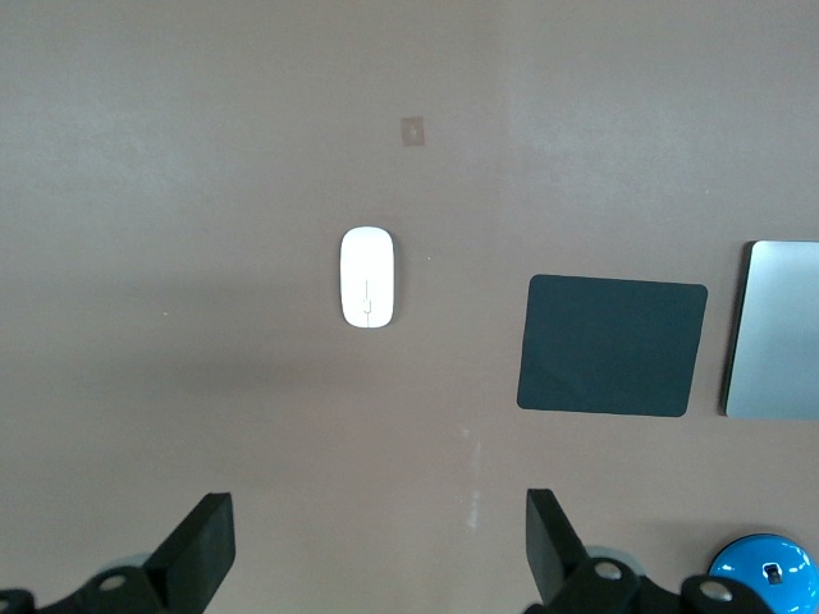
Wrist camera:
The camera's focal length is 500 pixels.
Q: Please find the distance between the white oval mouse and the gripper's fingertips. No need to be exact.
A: 40 cm
